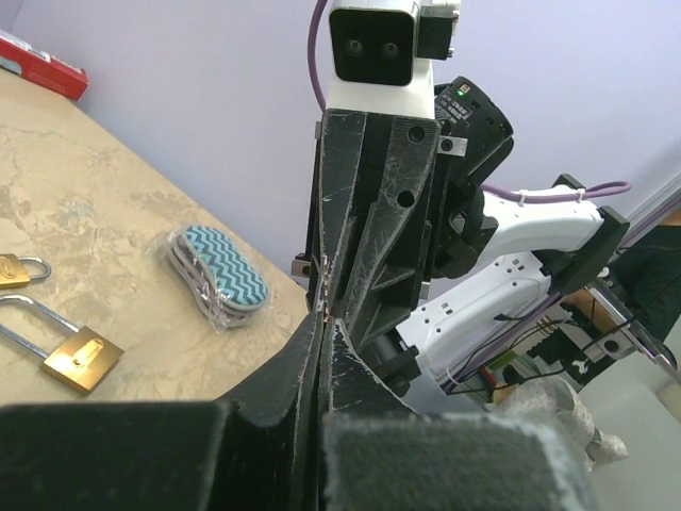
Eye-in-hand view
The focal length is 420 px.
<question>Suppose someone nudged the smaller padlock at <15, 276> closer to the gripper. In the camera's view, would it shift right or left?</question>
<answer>Right.</answer>
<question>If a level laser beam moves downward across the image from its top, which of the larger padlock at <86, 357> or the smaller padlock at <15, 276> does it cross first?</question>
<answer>The smaller padlock.</answer>
